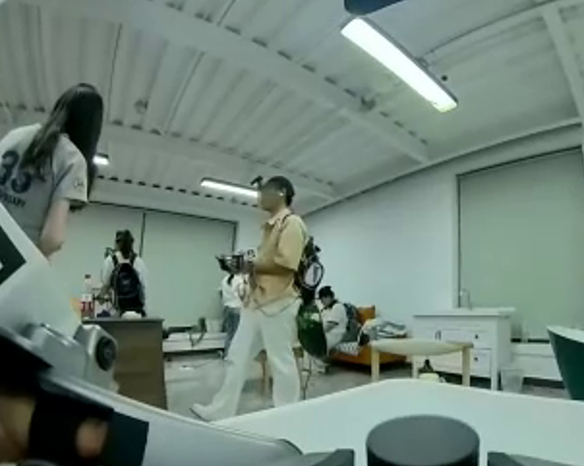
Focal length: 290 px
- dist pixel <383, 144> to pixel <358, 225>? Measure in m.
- Approximately 1.469 m
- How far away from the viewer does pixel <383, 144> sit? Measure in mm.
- Approximately 3596 mm
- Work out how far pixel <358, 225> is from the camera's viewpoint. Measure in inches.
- Approximately 183.8 in
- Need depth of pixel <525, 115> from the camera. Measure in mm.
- Approximately 2385 mm
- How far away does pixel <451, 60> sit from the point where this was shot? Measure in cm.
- Approximately 214.6 cm
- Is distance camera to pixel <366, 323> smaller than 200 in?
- Yep
